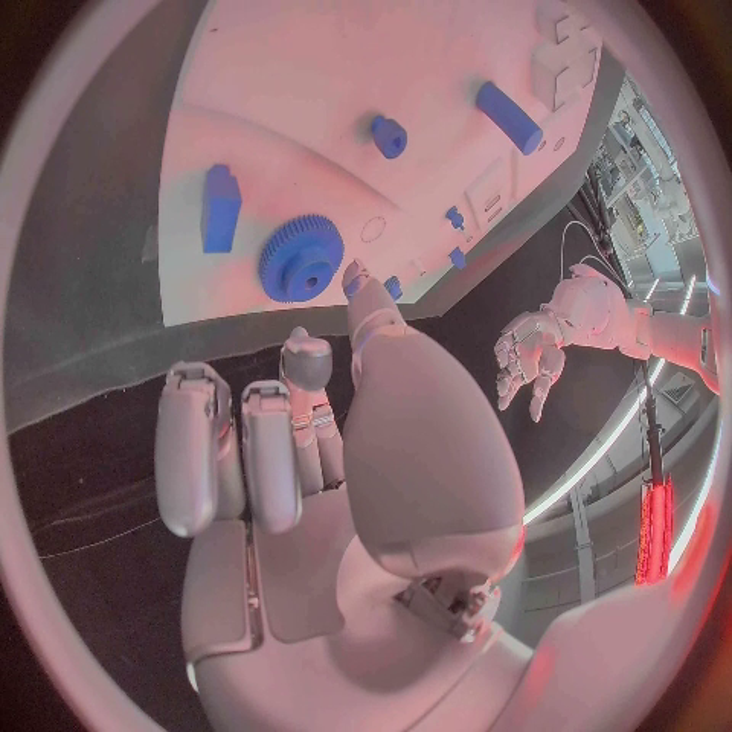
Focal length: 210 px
Operator: Estimate how far from the lens the spot at [385, 232] is. Reply in plain English.
Robot: Maybe 16 centimetres.
Operator: Tell me the distance between the camera and the spot at [202, 295]. Reply in plain English.
Robot: 11 centimetres from the camera.
Operator: When you look at this picture and think about how far things are from the camera, which would you say is nearer, the spot at [298, 246] or the spot at [256, 206]? Reply in plain English.
Robot: The spot at [256, 206].
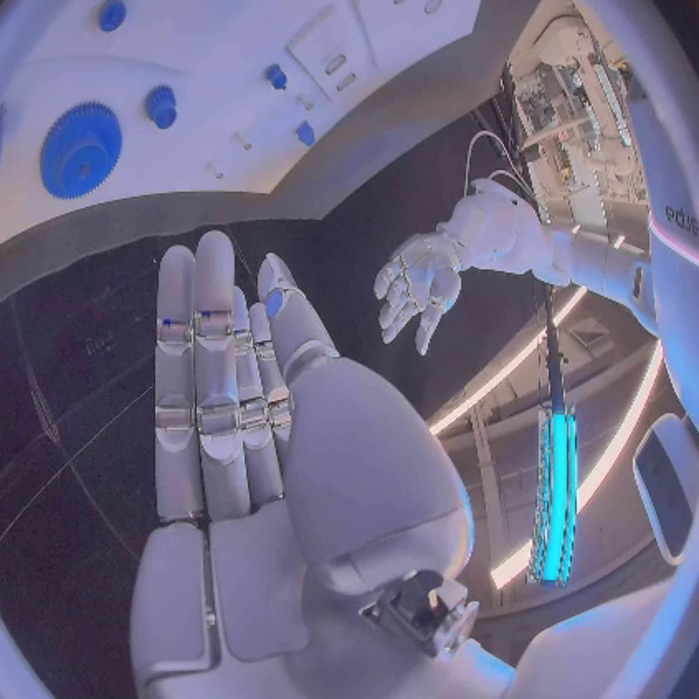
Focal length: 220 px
Operator: Estimate how far from the lens the spot at [248, 180] is. Reply in plain English.
Robot: Maybe 27 centimetres.
Operator: Tell me the distance between the camera and the spot at [233, 180]. Reply in plain English.
Robot: 24 centimetres from the camera.
Operator: When you look at this picture and think about how far things are from the camera, which would you say is nearer, the spot at [384, 139] or the spot at [480, 169]? Reply in plain English.
Robot: The spot at [384, 139].
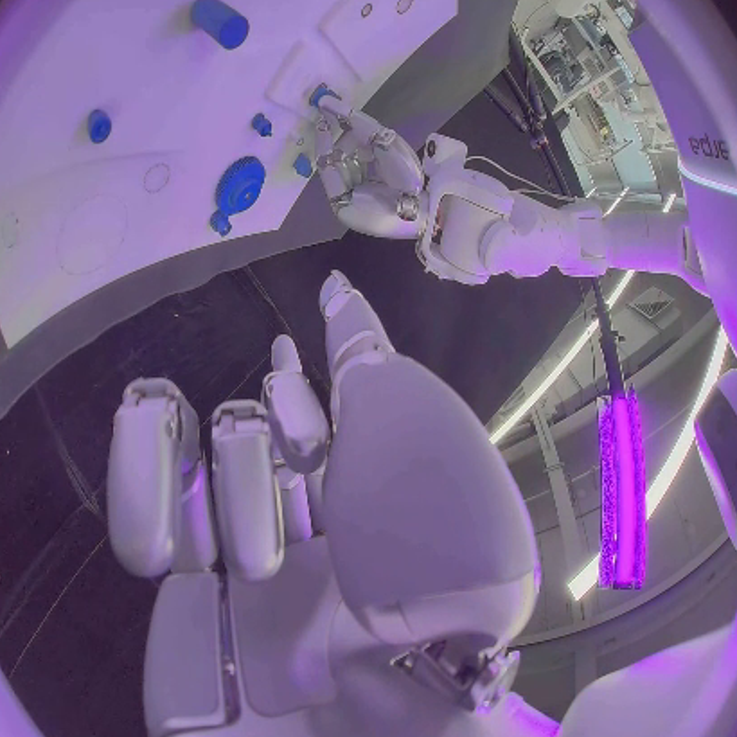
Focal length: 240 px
Operator: Estimate how far from the lens the spot at [238, 227] is. Reply in plain English.
Robot: Maybe 28 centimetres.
Operator: Tell me the distance between the camera and the spot at [178, 153]. Reply in plain English.
Robot: 13 centimetres from the camera.
Operator: When you look at this picture and think about how far things are from the camera, which would you say is nearer, the spot at [284, 283] or the spot at [299, 214]? Reply in plain English.
Robot: The spot at [299, 214].
